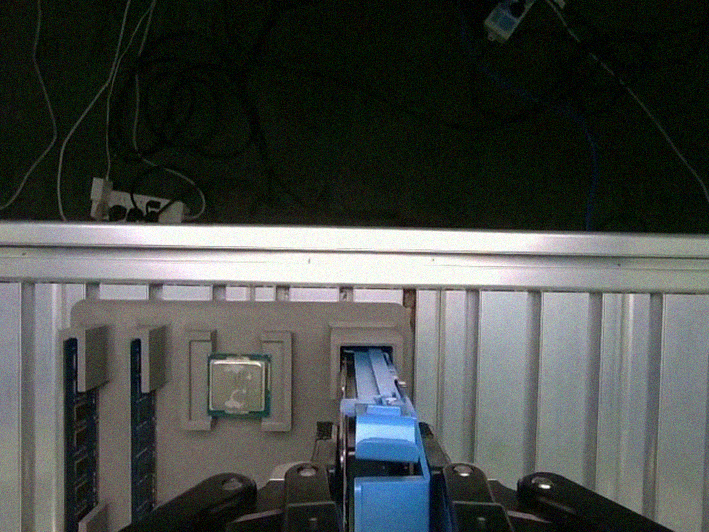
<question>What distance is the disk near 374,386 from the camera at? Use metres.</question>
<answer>about 0.177 meters</answer>
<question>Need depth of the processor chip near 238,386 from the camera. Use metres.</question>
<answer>about 0.254 meters</answer>
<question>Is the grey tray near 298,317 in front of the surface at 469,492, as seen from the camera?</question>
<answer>no</answer>
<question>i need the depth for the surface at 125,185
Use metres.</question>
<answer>about 1.099 meters</answer>
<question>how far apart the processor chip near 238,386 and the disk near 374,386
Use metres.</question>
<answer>about 0.110 meters</answer>
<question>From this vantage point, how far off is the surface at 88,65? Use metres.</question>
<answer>about 1.095 meters</answer>
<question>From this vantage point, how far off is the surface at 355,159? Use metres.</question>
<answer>about 1.098 meters</answer>
